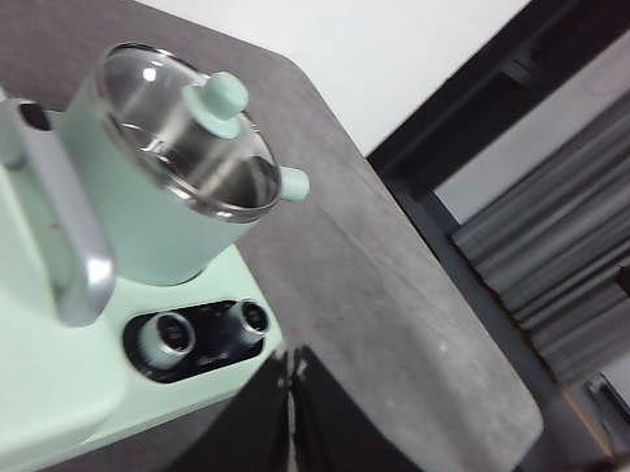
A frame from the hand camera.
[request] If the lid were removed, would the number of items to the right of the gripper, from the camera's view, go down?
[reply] No.
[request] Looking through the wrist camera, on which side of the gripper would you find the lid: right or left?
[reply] Left.
